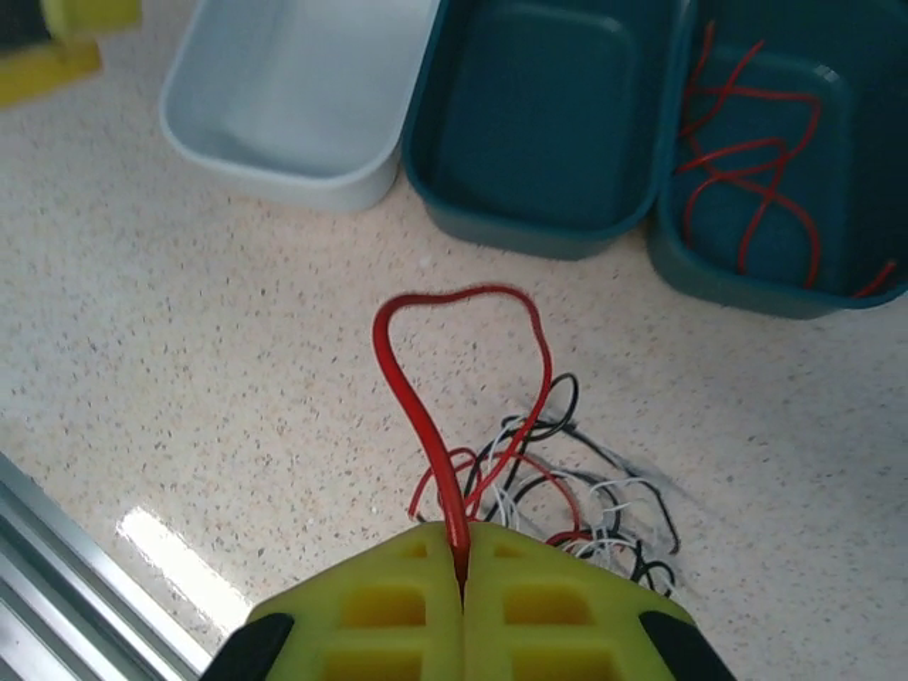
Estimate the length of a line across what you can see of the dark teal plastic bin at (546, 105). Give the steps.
Real size ≈ 16.9 cm
Edge pixels: (412, 96), (673, 137)
Size in the image = sqrt((673 - 412)^2 + (137 - 96)^2) = 264 px
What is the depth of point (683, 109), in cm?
43.1
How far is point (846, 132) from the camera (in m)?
0.421
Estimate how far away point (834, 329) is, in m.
0.388
